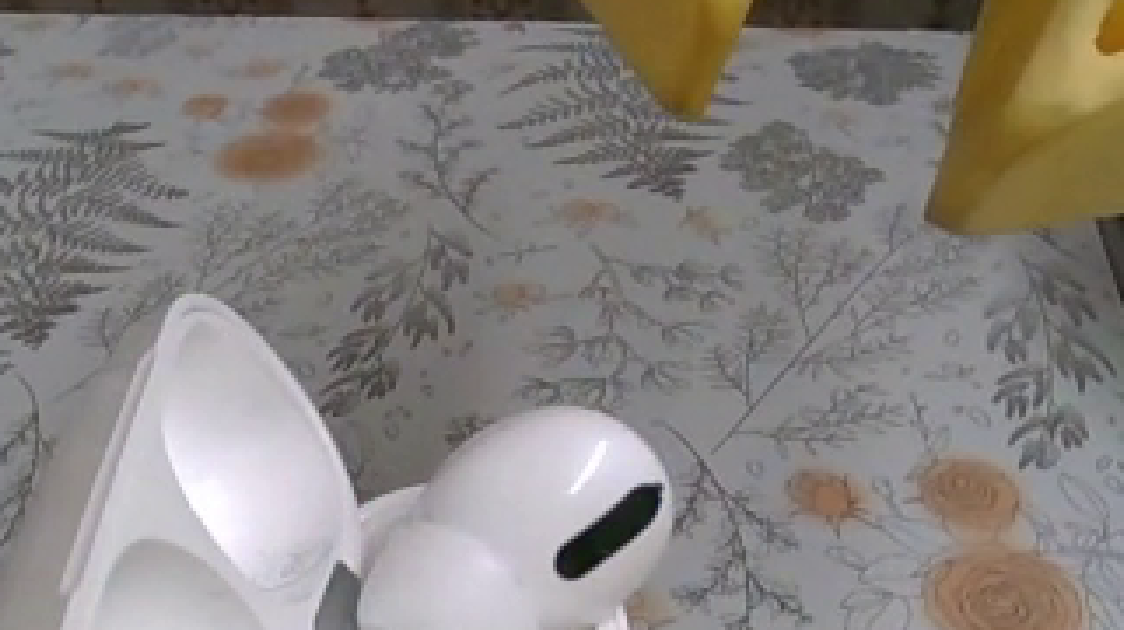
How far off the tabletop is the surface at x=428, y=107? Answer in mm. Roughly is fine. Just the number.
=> 0
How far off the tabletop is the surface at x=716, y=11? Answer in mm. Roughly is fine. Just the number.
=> 212
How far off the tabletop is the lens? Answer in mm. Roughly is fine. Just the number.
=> 253
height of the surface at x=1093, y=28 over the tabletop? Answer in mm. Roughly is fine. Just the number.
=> 210
